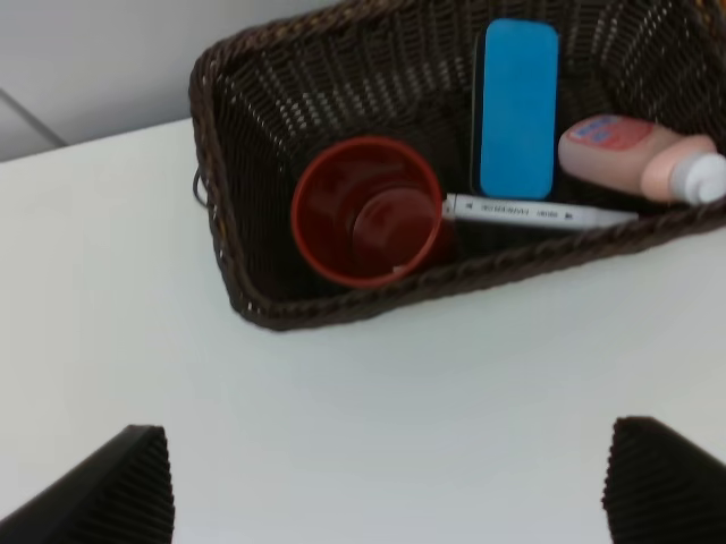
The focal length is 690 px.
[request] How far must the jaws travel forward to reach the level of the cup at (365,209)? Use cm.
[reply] 32.4
